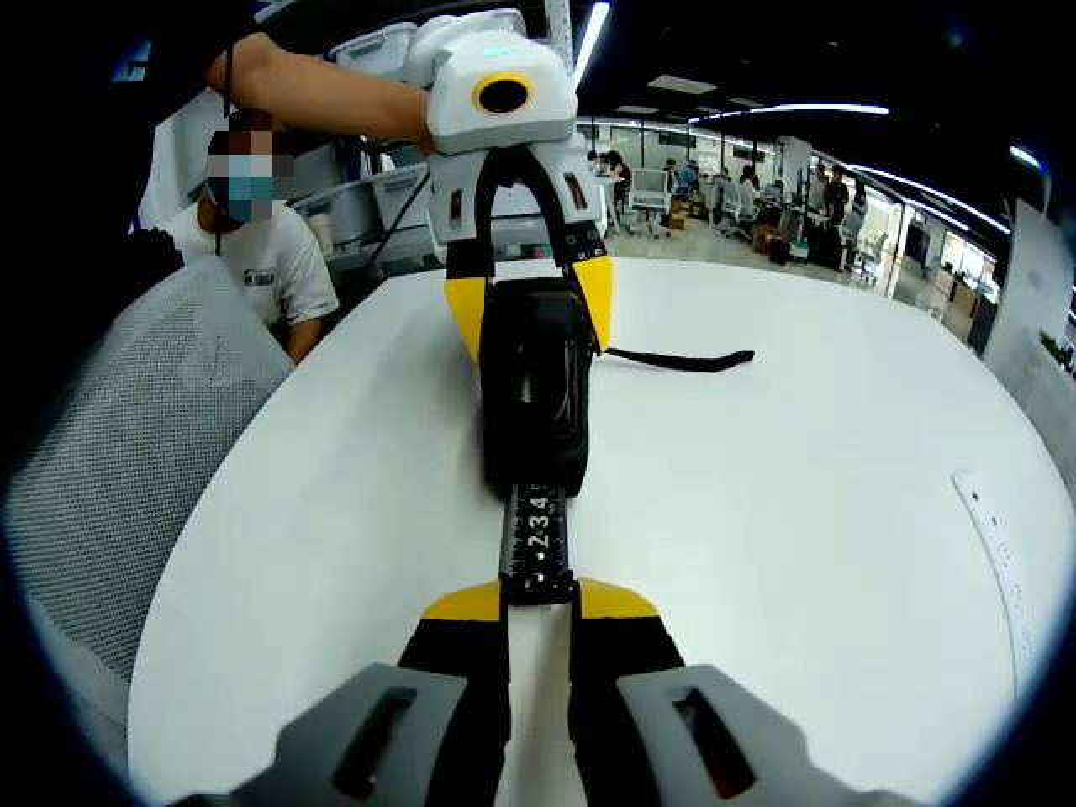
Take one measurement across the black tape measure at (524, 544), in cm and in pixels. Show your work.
Real size: about 2.5 cm
Edge pixels: (502, 546), (566, 541)
Size in pixels = sqrt((566 - 502)^2 + (546 - 541)^2) = 64 px
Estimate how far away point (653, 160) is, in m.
4.416
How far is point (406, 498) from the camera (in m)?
0.169
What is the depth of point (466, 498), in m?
0.169
